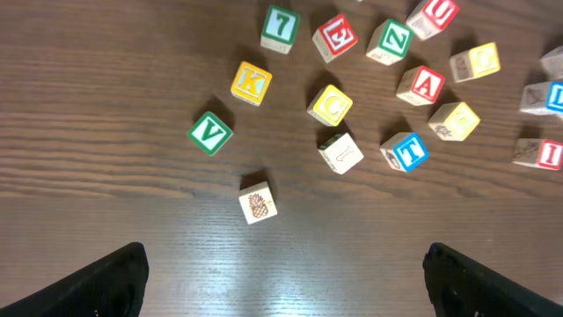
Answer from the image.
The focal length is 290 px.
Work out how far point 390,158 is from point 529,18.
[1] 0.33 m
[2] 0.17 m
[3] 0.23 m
[3]
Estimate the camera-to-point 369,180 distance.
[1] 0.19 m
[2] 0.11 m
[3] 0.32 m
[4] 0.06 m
[3]
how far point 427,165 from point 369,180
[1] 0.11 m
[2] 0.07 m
[2]
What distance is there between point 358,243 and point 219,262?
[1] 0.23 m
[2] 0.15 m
[2]
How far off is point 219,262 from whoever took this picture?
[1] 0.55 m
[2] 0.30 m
[2]
